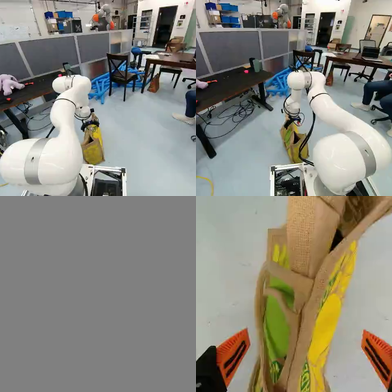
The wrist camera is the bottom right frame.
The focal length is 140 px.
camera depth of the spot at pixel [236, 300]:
429 mm
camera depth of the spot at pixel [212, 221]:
391 mm
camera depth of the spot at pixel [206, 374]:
109 mm
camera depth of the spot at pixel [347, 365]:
458 mm
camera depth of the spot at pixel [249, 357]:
462 mm
